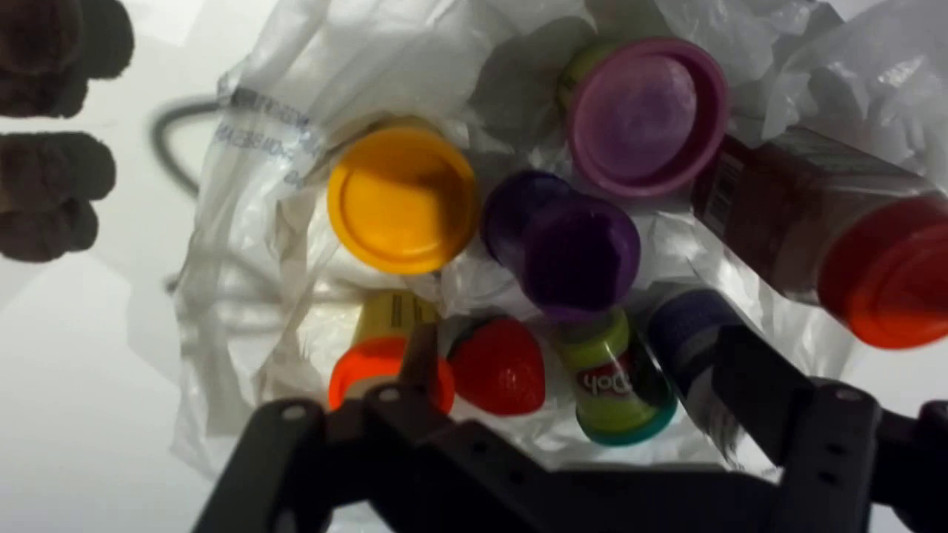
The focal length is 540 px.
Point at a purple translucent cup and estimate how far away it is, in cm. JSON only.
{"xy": [646, 97], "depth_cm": 17.3}
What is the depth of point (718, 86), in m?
0.169
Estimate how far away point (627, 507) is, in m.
0.086
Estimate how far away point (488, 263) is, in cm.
24.1
